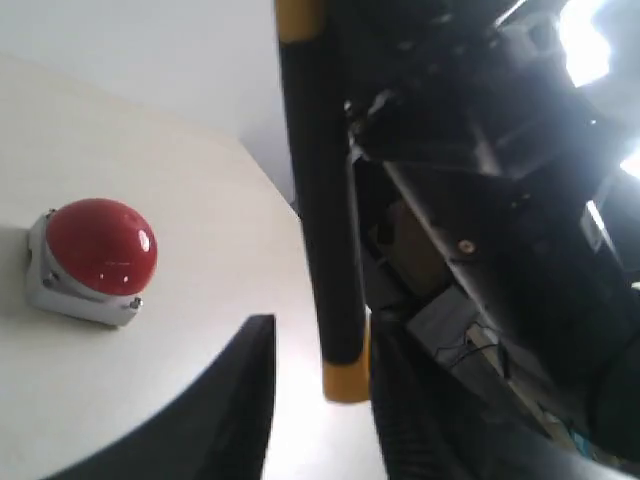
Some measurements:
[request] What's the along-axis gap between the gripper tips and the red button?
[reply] 24.4 centimeters
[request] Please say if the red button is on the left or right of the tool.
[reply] left
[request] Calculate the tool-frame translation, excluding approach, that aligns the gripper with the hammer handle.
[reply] 0.2 centimeters to the left / 3.8 centimeters up
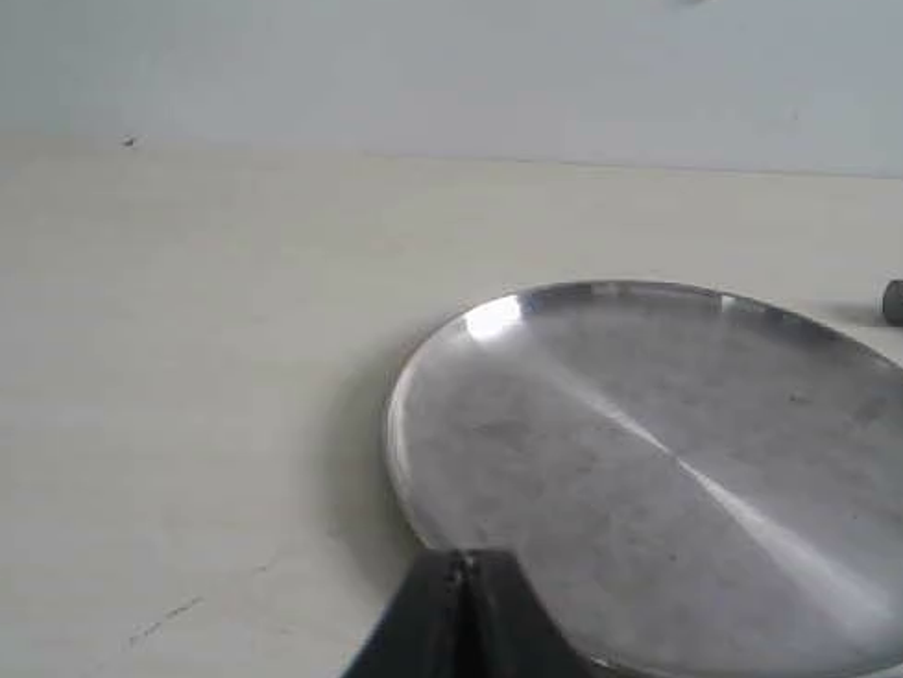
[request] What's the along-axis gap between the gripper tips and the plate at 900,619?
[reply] 18.1 centimeters
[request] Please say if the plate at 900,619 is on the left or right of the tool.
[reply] right
